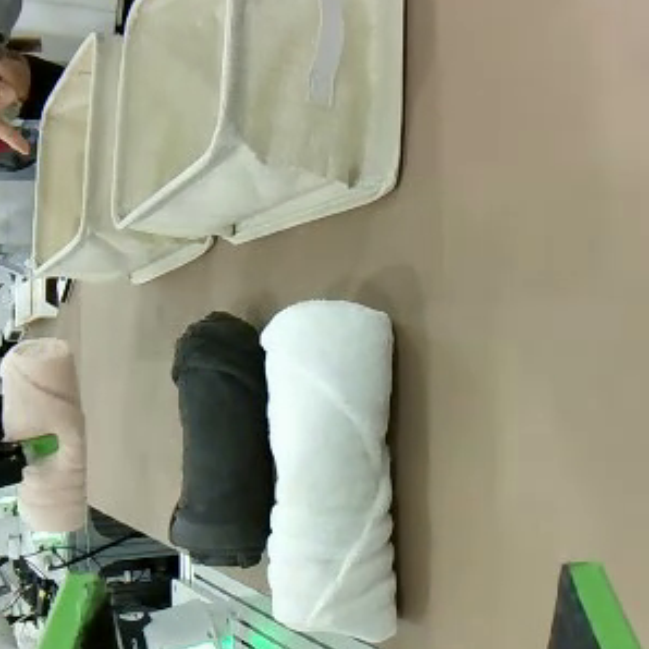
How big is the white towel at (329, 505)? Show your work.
Real size ≈ 20.7 cm
Edge pixels: (326, 301), (331, 632)
Size in the image = √((331 − 326)² + (632 − 301)²) = 331 px
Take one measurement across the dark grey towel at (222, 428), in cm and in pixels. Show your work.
Real size ≈ 20.8 cm
Edge pixels: (221, 565), (224, 314)
Size in the image = √((224 − 221)² + (565 − 314)²) = 251 px
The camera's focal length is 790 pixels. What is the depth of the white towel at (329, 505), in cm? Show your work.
Distance = focal length × real size / size in the image = 790 × 20.7 / 331 = 49.4 cm
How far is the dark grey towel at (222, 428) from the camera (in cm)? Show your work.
Distance = focal length × real size / size in the image = 790 × 20.8 / 251 = 65.5 cm
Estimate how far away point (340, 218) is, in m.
0.578
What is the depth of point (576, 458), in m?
0.387
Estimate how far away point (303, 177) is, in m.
0.493
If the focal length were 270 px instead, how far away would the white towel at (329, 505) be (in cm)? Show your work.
Distance = focal length × real size / size in the image = 270 × 20.7 / 331 = 16.9 cm
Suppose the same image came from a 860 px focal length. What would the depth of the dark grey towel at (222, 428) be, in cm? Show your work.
Distance = focal length × real size / size in the image = 860 × 20.8 / 251 = 71.3 cm
